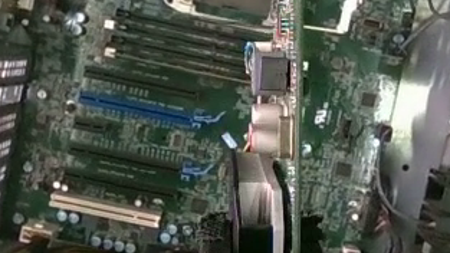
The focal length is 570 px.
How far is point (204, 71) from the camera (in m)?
0.441
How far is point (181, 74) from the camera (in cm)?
44.2
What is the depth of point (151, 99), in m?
0.442
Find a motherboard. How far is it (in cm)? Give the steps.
Position in the image: (141, 9)
Edge pixels: (17, 24), (394, 93)
Apparent span = √((394 − 17)² + (93 − 24)²) = 383 px
True span ≈ 29.8 cm
Distance = focal length × true span ÷ apparent span = 570 × 29.8 ÷ 383 = 44.3 cm
